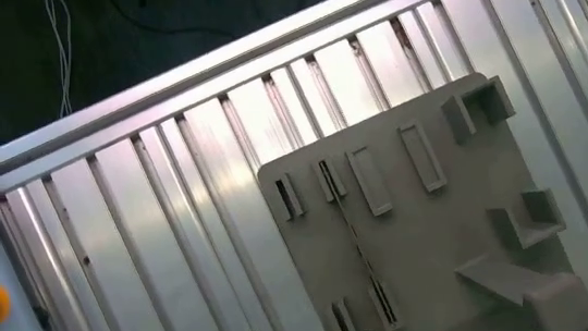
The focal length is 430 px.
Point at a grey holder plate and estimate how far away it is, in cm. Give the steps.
Position in the image: (457, 215)
Edge pixels: (310, 298), (551, 193)
Apparent span = sqrt((551 - 310)^2 + (298 - 193)^2) = 263 px
Actual span: about 20.2 cm
Distance from the camera = focal length * actual span / apparent span = 430 * 20.2 / 263 = 33.0 cm
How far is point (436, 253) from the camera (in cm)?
35.2
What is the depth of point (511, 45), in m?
0.37
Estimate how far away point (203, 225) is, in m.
0.36
